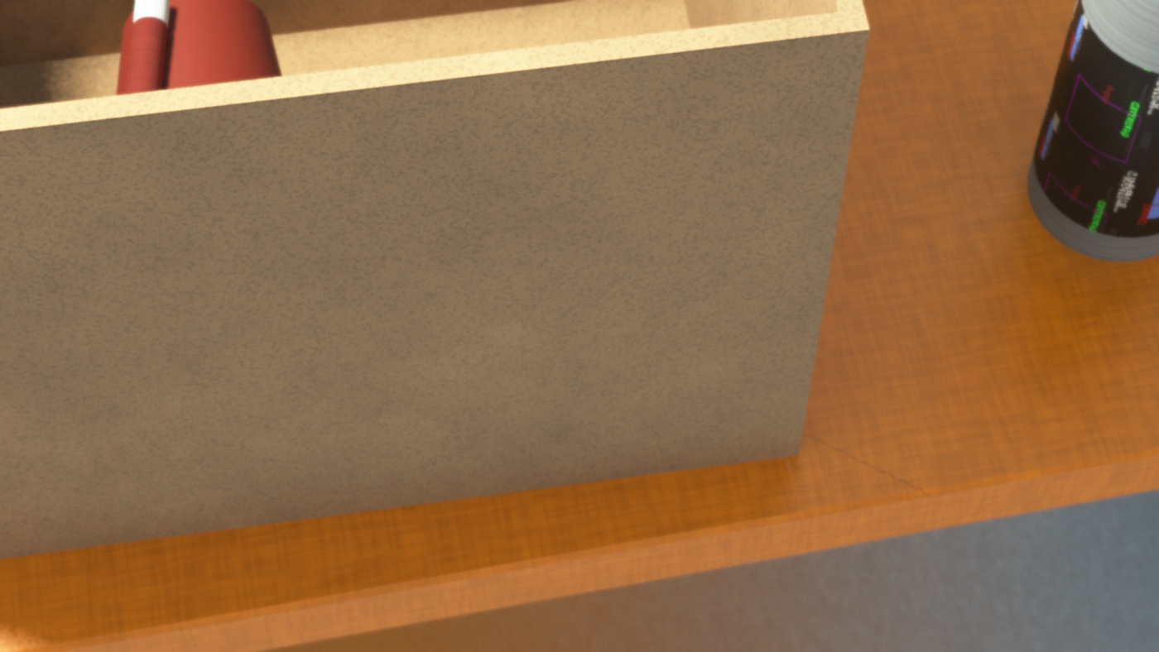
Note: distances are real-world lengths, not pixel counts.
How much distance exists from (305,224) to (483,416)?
12.1cm

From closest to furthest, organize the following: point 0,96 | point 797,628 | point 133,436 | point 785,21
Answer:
point 785,21 → point 133,436 → point 0,96 → point 797,628

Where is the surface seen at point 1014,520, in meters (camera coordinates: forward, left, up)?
(1.448, -0.274, -0.123)

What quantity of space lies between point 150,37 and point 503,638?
0.735 meters

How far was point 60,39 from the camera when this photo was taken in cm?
81.2

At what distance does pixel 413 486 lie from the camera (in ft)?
2.370

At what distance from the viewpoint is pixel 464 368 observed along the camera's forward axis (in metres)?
0.664

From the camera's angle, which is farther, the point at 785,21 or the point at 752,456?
the point at 752,456

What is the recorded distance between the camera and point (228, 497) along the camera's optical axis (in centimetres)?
71.1

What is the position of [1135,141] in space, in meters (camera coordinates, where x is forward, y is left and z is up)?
(0.721, -0.175, 0.058)

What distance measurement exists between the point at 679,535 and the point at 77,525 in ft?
0.617

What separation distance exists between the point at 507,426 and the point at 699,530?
0.249ft

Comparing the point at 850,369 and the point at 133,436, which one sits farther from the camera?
the point at 850,369

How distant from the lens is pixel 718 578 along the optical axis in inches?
56.22

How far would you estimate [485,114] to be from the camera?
1.839 ft

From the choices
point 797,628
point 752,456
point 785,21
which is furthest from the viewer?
point 797,628

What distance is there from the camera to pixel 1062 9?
836 millimetres

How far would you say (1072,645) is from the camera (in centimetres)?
140.4

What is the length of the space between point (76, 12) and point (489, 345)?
0.785 feet

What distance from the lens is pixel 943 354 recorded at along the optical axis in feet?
2.497

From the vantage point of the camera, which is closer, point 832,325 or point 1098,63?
point 1098,63

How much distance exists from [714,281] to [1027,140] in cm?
20.9

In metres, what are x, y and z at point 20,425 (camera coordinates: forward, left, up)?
(0.656, 0.160, -0.029)
